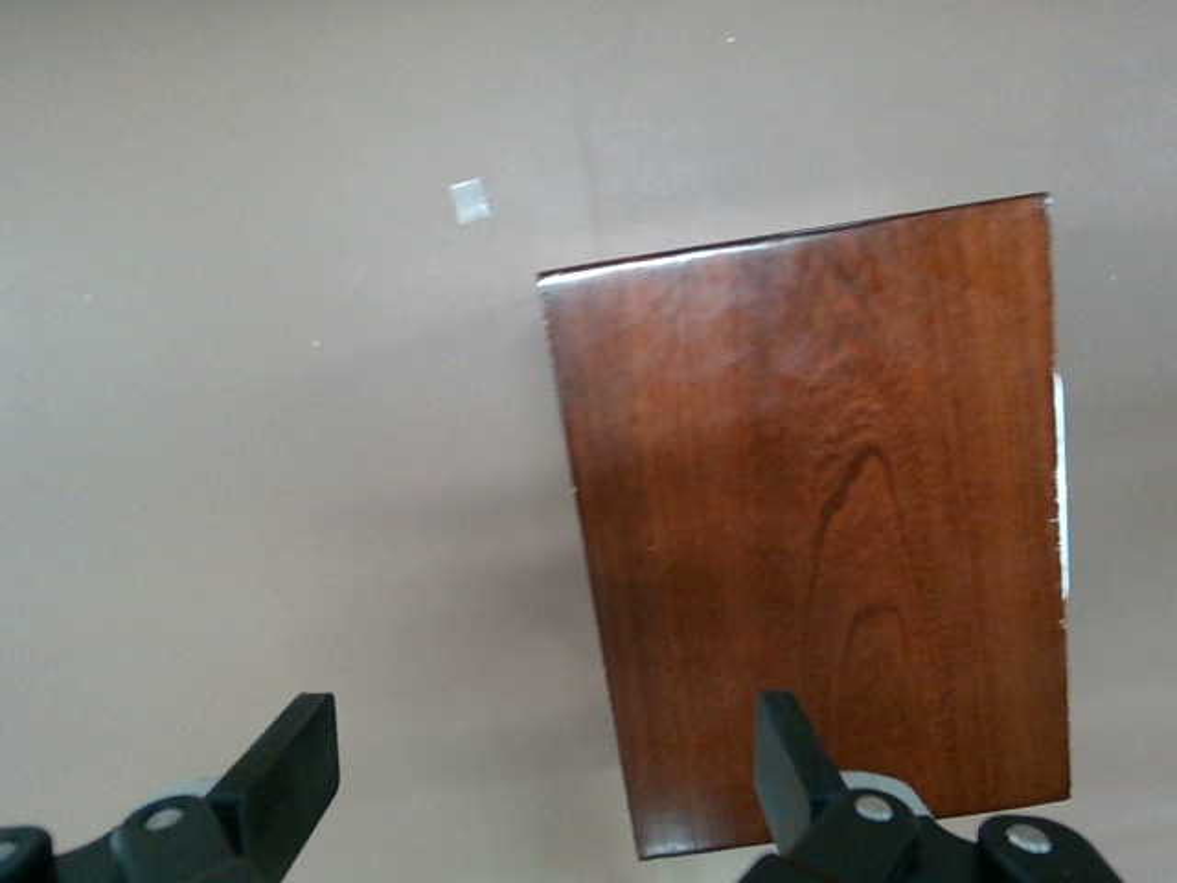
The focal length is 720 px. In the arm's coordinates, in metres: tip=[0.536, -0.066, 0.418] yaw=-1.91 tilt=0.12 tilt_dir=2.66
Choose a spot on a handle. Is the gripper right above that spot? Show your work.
Handle: at (1060, 482)
Spot straight below the gripper: (581, 482)
Error right in the image ~ 0.254 m
Error up in the image ~ -0.005 m
Image right, in the arm's axes = (cos(yaw), sin(yaw)) = (cos(-1.91), sin(-1.91)) = (-0.333, -0.943)
Image up, in the arm's axes = (-sin(yaw), cos(yaw)) = (0.943, -0.333)
Move = error right * image right + error up * image up = 0.254 * (-0.333, -0.943) + (-0.005) * (0.943, -0.333) = (-0.089, -0.238) m
Goal = tip + move = (0.536, -0.066) + (-0.089, -0.238) = (0.447, -0.304) m
Length of the move = sqrt((-0.089)**2 + (-0.238)**2) = 0.254 m
Lined up (within 0.02 m)? 0.254 >= 0.02, so no
